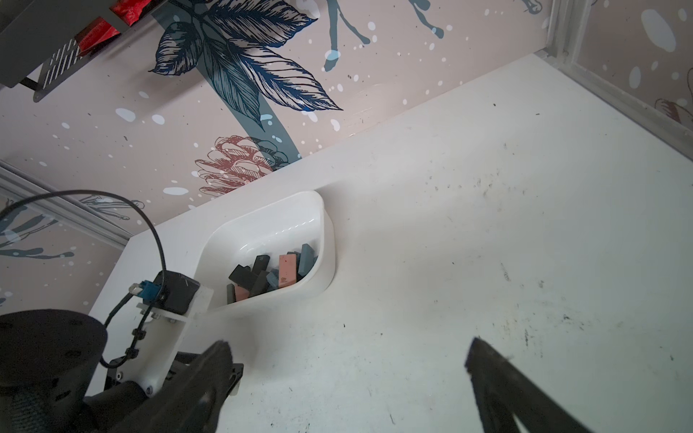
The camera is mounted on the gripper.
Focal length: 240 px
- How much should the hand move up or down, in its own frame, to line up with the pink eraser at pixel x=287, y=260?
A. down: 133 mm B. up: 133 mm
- A.
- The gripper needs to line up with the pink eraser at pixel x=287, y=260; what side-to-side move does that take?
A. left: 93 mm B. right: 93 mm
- A.
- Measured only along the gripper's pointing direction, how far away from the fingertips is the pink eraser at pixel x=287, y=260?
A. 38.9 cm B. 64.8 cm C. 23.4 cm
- C.
